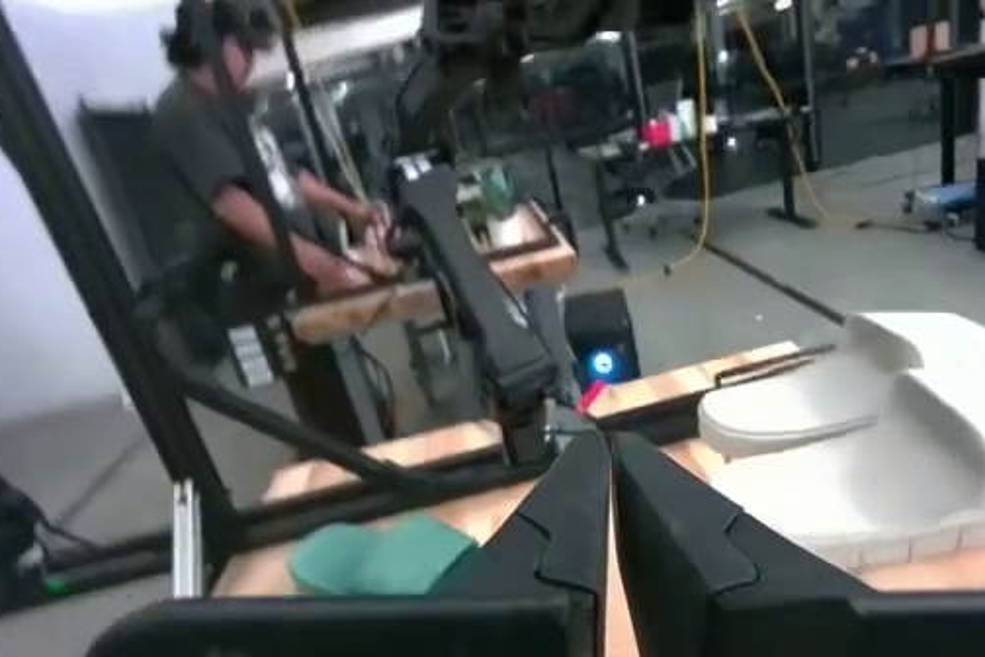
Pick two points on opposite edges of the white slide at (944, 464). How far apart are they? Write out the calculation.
Actual span ≈ 10.0 cm
Opposite edges: (930, 370), (958, 550)
Apparent span = √((958 - 930)² + (550 - 370)²) = 182 px
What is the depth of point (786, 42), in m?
4.347
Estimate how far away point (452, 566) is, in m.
0.561
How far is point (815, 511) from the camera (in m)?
0.338
